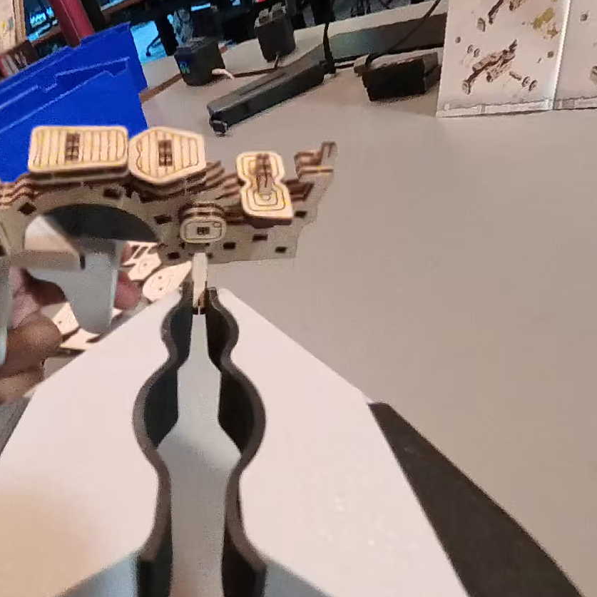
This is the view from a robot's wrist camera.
Which of the point at (x=478, y=401) or the point at (x=212, y=245) is the shorter distance from the camera? -> the point at (x=212, y=245)
is the point at (x=426, y=424) closer than 46 centimetres to the camera
(Y/N) -> Y
Estimate the camera's range to the point at (x=543, y=189). (in centimeters) Roughly is fine. Write numbers in words. -> thirty-six centimetres
Camera distance of the point at (x=167, y=514)? (in centimeters) Roughly is fine. Write numbers in words. -> seven centimetres
